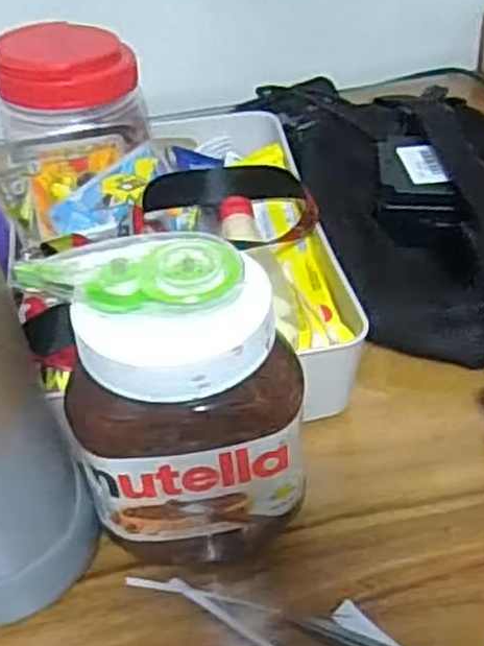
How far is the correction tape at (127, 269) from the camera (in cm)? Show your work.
Edges: (12, 276), (243, 269)
True span ≈ 9.7 cm
Apparent span = sqrt((243 - 12)^2 + (276 - 269)^2) = 231 px
Focal length ≈ 800 px
Depth = focal length * true span / apparent span = 800 * 9.7 / 231 = 33.6 cm
